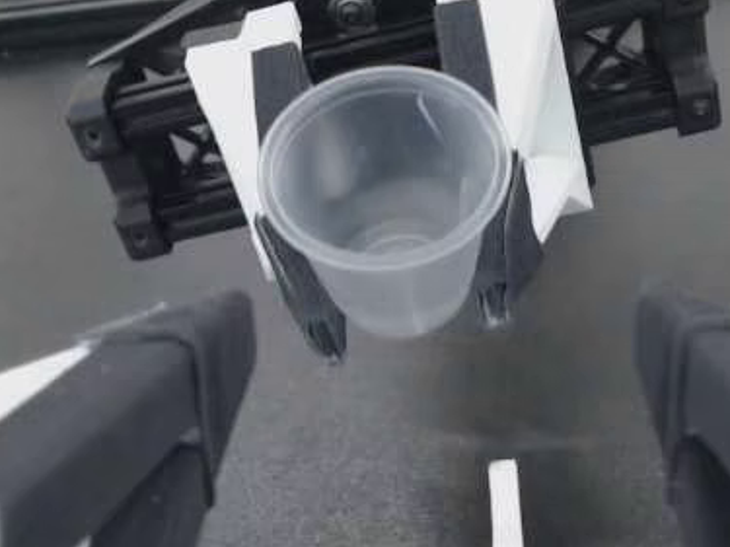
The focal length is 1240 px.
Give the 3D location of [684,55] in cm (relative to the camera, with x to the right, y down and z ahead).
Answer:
(7.9, -5.4, 30.7)

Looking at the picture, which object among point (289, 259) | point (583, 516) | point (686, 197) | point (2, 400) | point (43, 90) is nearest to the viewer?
point (2, 400)

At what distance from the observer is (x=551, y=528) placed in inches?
14.78

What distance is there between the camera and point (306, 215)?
0.24 m

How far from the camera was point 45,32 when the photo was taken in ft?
2.27

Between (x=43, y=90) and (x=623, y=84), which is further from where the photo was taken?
(x=43, y=90)

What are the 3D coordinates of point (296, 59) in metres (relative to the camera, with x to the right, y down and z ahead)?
(-0.016, -0.050, 0.291)

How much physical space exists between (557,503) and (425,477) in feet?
0.14

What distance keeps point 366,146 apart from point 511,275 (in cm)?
4.3

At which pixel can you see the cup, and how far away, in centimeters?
[384, 195], 25.6 centimeters

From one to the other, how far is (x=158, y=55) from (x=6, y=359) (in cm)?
19.5

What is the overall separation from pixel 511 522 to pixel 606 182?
18.4 centimetres

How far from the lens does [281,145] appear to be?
0.783ft

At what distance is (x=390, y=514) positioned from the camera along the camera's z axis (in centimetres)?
38.9

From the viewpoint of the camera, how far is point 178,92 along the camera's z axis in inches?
12.27

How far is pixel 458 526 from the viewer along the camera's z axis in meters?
0.38

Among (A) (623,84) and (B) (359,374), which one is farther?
(B) (359,374)

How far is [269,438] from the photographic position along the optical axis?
424mm
